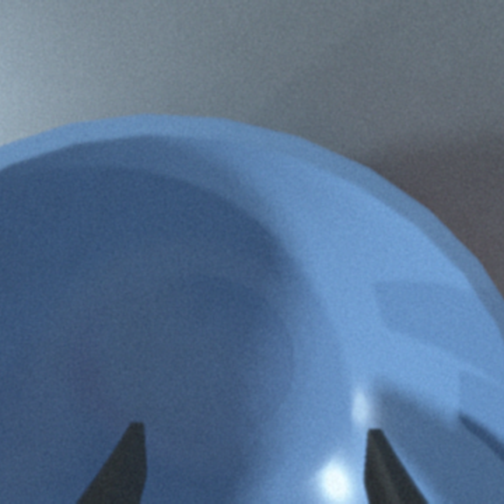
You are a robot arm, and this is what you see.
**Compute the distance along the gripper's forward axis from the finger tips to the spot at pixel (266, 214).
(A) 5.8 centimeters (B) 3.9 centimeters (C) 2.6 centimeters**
(C)

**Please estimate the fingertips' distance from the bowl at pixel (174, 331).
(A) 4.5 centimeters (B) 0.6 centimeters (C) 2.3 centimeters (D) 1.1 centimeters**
(A)

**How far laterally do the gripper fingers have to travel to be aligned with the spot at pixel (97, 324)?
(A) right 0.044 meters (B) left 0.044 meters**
(B)

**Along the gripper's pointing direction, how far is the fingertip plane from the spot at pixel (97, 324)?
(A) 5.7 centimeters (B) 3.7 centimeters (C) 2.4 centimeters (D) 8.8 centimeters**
(B)

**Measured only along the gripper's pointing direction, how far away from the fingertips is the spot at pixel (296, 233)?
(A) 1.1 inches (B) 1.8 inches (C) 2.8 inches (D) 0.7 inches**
(A)

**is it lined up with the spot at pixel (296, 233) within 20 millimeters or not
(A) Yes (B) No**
(B)

